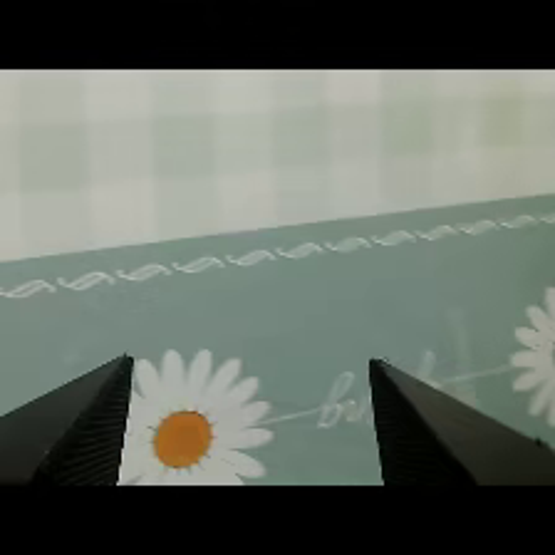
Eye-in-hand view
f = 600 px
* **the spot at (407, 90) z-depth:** 415 mm
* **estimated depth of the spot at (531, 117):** 446 mm
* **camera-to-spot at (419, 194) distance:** 425 mm
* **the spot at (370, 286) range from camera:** 419 mm
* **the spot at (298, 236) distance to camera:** 401 mm
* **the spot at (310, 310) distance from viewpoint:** 407 mm
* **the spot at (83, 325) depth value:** 364 mm
